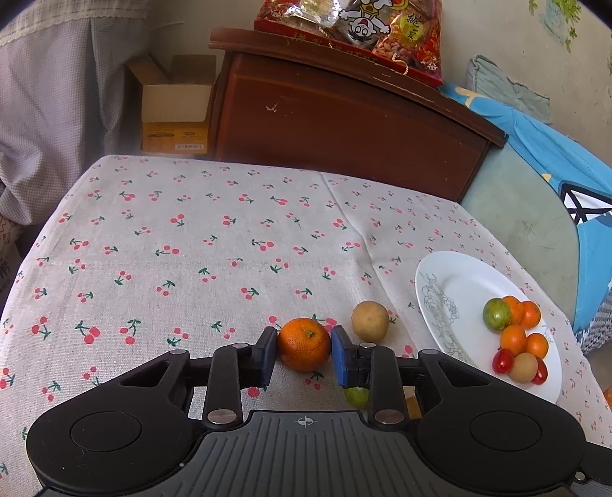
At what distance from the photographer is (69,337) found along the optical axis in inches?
4.84

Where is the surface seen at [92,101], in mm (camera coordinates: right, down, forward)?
(-329, -251, 291)

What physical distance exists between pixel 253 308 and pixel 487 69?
2.604 ft

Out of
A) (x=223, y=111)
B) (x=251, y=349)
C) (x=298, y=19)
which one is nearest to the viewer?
(x=251, y=349)

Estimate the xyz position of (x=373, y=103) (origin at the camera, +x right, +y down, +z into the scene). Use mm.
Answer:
(91, -220, 338)

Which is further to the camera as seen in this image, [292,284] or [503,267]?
[503,267]

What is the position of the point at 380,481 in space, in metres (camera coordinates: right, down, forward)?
(0.014, 0.041, 0.041)

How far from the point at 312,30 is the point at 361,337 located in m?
0.537

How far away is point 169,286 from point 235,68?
278 mm

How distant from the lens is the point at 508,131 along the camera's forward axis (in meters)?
0.378

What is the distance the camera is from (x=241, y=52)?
10.58 inches

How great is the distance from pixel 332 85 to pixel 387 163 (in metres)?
0.149

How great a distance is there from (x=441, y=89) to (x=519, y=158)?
30.0cm

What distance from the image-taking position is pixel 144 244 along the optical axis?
0.645 feet

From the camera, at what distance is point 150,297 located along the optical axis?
166mm

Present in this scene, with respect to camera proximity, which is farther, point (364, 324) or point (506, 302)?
point (506, 302)

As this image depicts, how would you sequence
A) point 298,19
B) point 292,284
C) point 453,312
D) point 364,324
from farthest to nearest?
1. point 298,19
2. point 453,312
3. point 292,284
4. point 364,324

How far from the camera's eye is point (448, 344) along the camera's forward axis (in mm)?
191

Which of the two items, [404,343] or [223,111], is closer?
[404,343]

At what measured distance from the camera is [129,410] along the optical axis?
0.055 m

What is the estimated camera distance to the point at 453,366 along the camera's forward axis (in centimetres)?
8.4

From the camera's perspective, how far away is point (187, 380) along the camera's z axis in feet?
0.276

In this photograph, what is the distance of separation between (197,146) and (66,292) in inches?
16.06
